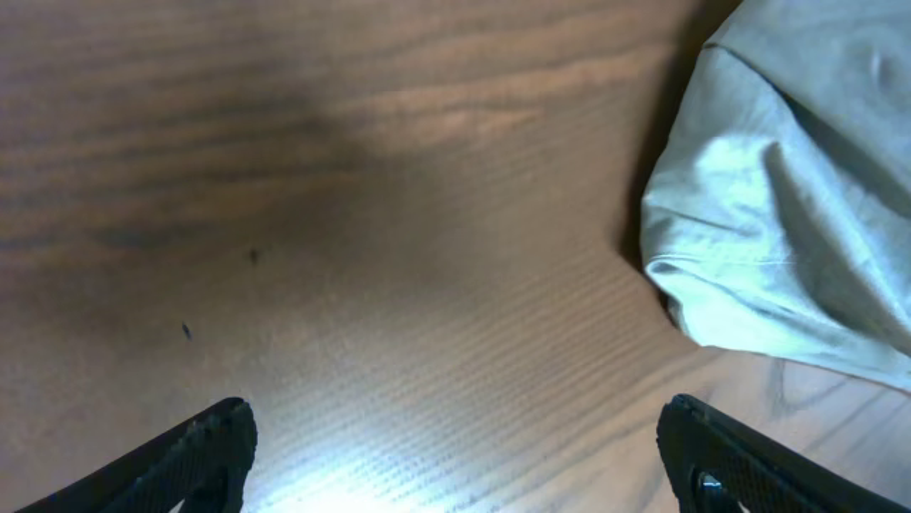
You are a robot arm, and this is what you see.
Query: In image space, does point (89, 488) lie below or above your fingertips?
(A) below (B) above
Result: A
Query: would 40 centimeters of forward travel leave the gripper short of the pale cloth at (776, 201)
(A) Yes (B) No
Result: B
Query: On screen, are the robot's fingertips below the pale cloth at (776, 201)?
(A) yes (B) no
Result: A
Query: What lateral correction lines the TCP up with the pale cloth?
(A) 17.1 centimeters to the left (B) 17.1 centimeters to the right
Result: B
